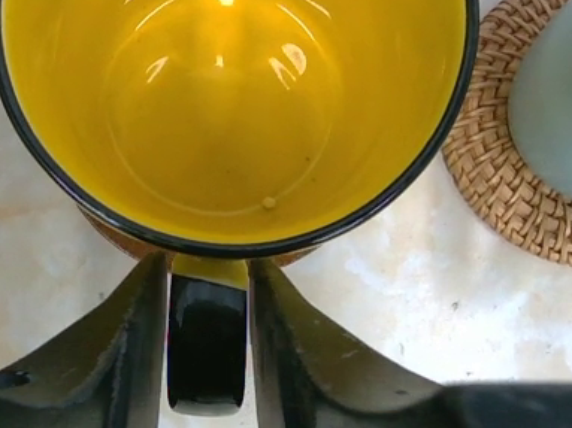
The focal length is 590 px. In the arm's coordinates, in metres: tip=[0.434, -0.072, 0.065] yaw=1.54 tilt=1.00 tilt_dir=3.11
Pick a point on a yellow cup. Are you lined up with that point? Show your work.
Yellow cup: pixel (227, 32)
Where the gripper would land, going straight down: (208, 271)
Error right in the image ≈ 0.006 m
Error up in the image ≈ 0.071 m
Image right, in the arm's axes = (cos(yaw), sin(yaw)) = (cos(1.54), sin(1.54)) = (0.031, 1.000)
Image up, in the arm's axes = (-sin(yaw), cos(yaw)) = (-1.000, 0.031)
Move = error right * image right + error up * image up = 0.006 * (0.031, 1.000) + 0.071 * (-1.000, 0.031) = (-0.071, 0.008) m
Goal = tip + move = (0.434, -0.072) + (-0.071, 0.008) = (0.363, -0.064) m
Length of the move = sqrt((-0.071)^2 + 0.008^2) = 0.071 m
Lined up (within 0.02 m)? 0.071 >= 0.02, so no
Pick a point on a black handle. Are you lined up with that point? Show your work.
Black handle: pixel (208, 345)
Where the gripper would land, going straight down: (208, 271)
Error right in the image ≈ 0.000 m
Error up in the image ≈ -0.014 m
Image right, in the arm's axes = (cos(yaw), sin(yaw)) = (cos(1.54), sin(1.54)) = (0.031, 1.000)
Image up, in the arm's axes = (-sin(yaw), cos(yaw)) = (-1.000, 0.031)
Move = error right * image right + error up * image up = 0.000 * (0.031, 1.000) + (-0.014) * (-1.000, 0.031) = (0.014, 0.000) m
Goal = tip + move = (0.434, -0.072) + (0.014, 0.000) = (0.448, -0.072) m
Length of the move = sqrt(0.014^2 + 0.000^2) = 0.014 m
Lined up (within 0.02 m)? 0.014 < 0.02, so yes
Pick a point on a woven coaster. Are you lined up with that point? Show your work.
Woven coaster: pixel (511, 181)
Where the gripper would land, going straight down: (208, 271)
Error right in the image ≈ 0.098 m
Error up in the image ≈ 0.028 m
Image right, in the arm's axes = (cos(yaw), sin(yaw)) = (cos(1.54), sin(1.54)) = (0.031, 1.000)
Image up, in the arm's axes = (-sin(yaw), cos(yaw)) = (-1.000, 0.031)
Move = error right * image right + error up * image up = 0.098 * (0.031, 1.000) + 0.028 * (-1.000, 0.031) = (-0.025, 0.099) m
Goal = tip + move = (0.434, -0.072) + (-0.025, 0.099) = (0.409, 0.027) m
Length of the move = sqrt((-0.025)^2 + 0.099^2) = 0.102 m
Lined up (within 0.02 m)? 0.102 >= 0.02, so no
